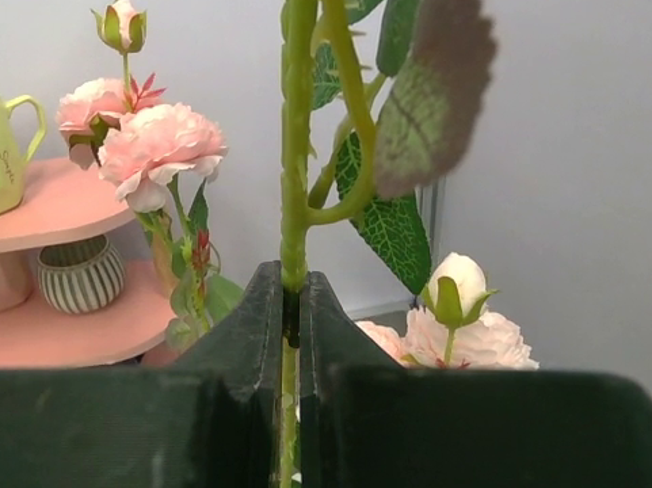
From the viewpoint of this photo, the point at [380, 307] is 931 mm away.
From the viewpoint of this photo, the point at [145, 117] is 292 mm away.
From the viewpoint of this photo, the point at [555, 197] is 536 mm away.
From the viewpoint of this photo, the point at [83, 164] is 352 mm away.
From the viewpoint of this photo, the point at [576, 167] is 497 mm away.
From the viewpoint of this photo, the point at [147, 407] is 33 mm away.
